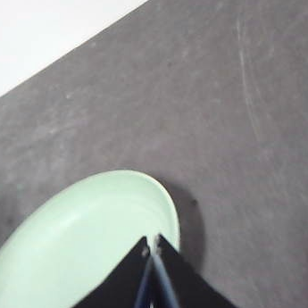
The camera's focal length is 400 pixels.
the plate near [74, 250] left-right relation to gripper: left
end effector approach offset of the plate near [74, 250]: 18.5 centimeters
